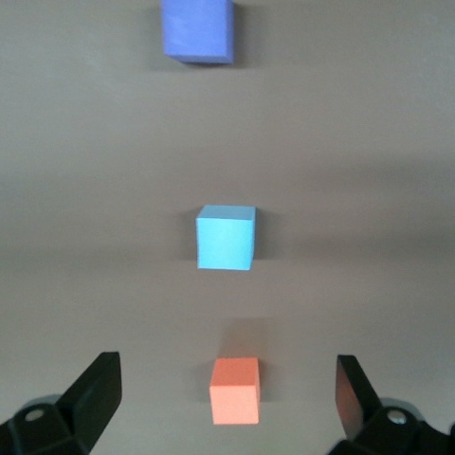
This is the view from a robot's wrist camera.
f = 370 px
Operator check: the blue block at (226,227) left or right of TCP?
Left.
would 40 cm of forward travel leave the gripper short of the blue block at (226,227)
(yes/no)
No.
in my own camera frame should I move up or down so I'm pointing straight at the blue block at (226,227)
Up.
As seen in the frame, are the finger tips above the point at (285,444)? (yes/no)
Yes.
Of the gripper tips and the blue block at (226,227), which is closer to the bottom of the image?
The gripper tips.
